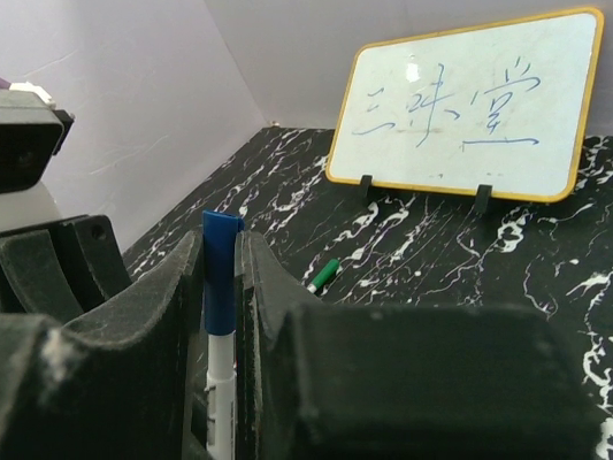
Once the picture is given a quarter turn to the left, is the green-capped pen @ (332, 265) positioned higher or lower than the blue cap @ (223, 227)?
higher
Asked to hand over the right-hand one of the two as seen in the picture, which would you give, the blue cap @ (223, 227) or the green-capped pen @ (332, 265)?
the green-capped pen
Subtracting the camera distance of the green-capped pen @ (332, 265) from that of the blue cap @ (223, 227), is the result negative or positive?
negative
